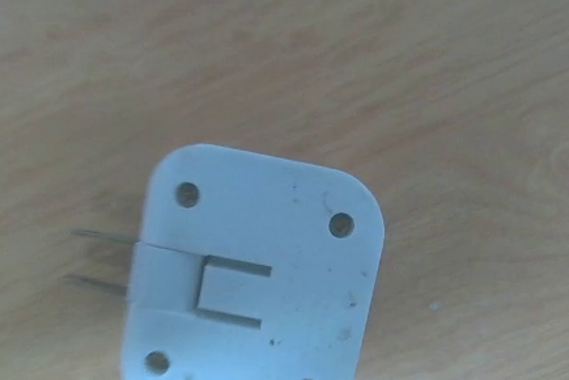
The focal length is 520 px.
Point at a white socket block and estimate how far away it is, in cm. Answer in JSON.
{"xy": [258, 249], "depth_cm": 11.8}
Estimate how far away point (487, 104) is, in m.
0.132
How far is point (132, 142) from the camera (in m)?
0.131
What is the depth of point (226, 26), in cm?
12.9
